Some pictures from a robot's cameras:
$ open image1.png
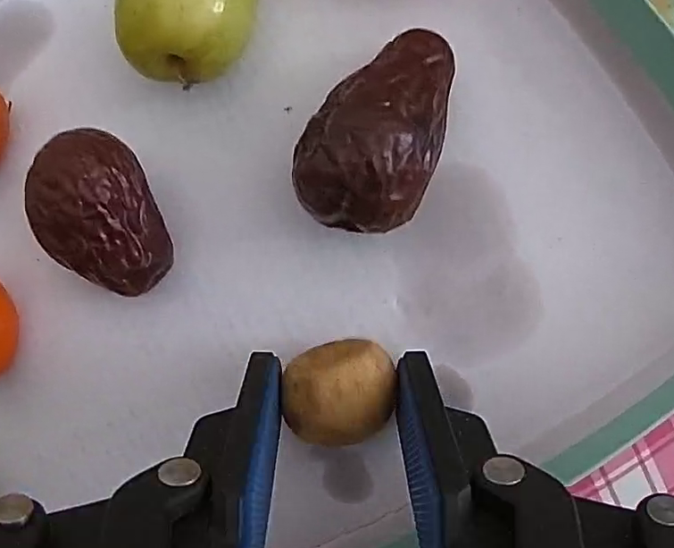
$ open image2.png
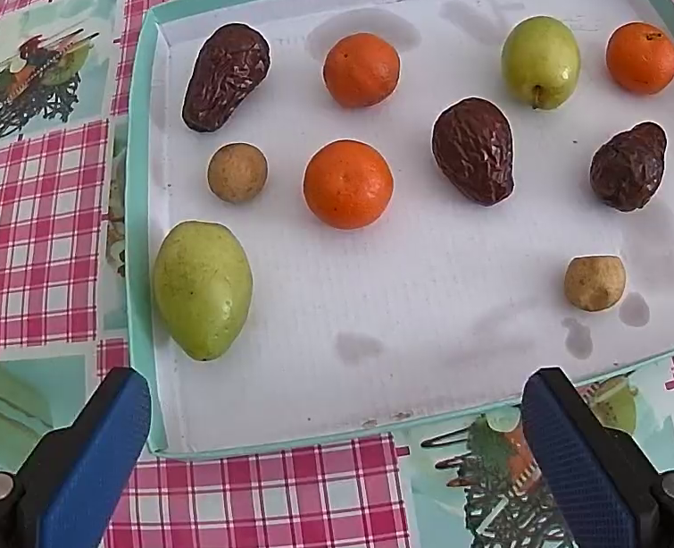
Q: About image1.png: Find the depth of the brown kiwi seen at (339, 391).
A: 11.3 cm
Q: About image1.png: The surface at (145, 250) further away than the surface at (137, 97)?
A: no
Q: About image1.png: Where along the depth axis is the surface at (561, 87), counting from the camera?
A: 13.5 cm
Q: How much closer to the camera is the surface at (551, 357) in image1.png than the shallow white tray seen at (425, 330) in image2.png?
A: 9.0 cm
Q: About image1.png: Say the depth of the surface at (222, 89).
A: 14.8 cm
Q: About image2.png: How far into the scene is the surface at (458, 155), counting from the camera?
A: 21.8 cm
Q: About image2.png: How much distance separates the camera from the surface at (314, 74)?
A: 26.8 cm
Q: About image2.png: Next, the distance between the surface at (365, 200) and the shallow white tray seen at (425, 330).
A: 5.7 cm
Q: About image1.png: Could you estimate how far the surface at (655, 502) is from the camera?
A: 6.8 cm
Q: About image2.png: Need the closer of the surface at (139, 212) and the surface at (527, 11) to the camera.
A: the surface at (139, 212)
